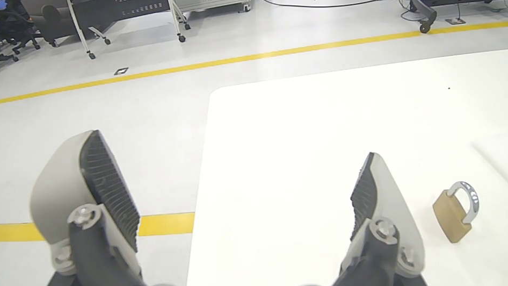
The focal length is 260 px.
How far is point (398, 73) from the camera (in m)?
0.46
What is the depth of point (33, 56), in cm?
349.0
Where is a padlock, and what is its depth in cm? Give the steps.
Location: (455, 221)
Edges: (445, 190), (470, 228)
Size in pixels = sqrt((470 - 445)^2 + (228 - 190)^2) = 45 px
Actual size: about 4.1 cm
Depth = focal length * actual size / size in pixels = 260 * 4.1 / 45 = 23.7 cm
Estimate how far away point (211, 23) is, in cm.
304.8
